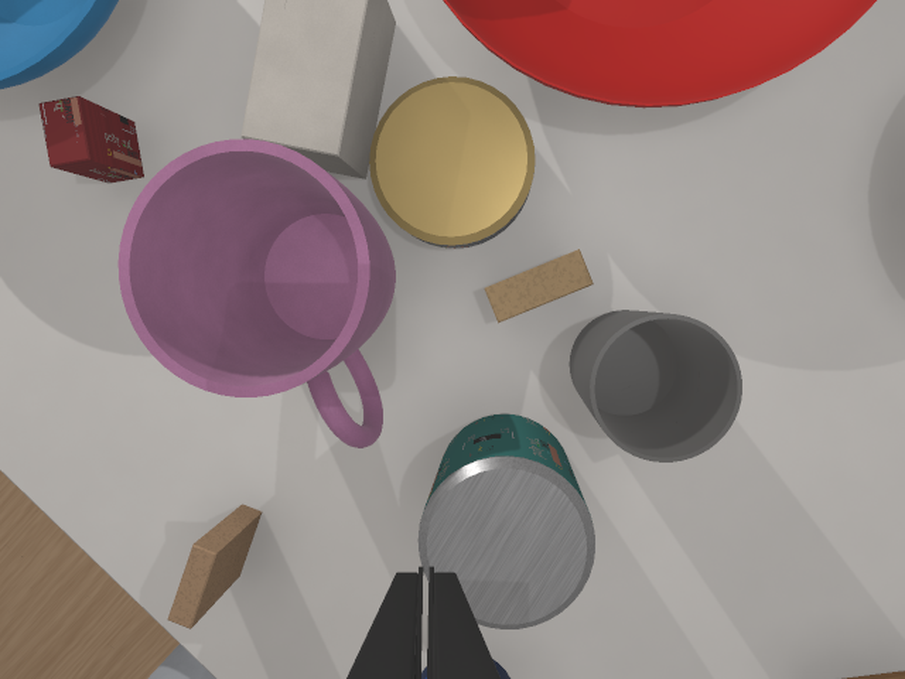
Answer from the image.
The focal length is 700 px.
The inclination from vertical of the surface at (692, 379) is 1°.
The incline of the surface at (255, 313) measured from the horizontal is 83°.
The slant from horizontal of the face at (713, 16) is 31°.
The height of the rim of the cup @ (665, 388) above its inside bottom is 96 millimetres.
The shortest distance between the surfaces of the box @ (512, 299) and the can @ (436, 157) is 24 millimetres.
